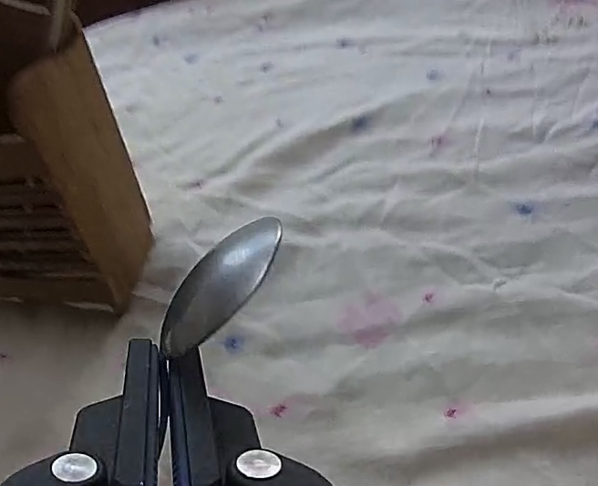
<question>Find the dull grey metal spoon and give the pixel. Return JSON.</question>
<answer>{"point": [221, 283]}</answer>
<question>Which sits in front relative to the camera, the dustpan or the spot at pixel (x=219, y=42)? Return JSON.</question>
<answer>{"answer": null}</answer>
